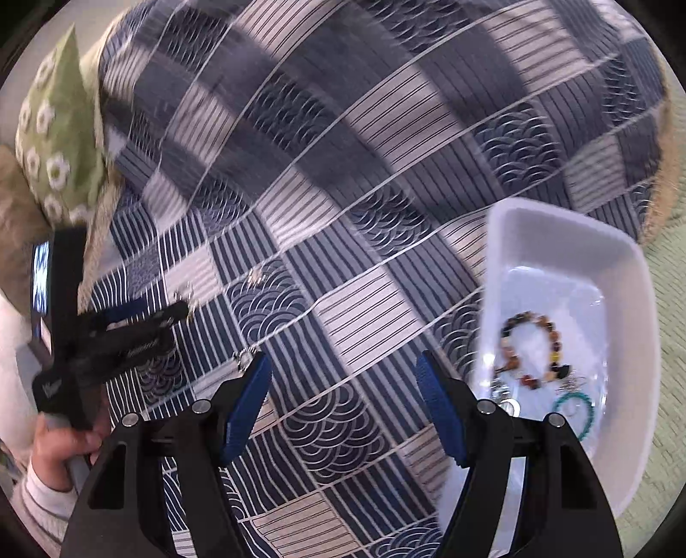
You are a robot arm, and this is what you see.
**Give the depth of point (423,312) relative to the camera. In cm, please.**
22.9cm

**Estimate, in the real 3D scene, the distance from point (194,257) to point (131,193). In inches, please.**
7.1in

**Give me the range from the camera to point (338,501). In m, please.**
0.166m

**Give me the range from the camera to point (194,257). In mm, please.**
283mm

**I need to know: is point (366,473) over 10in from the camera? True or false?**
false

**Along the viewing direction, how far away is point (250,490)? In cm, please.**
17.3cm

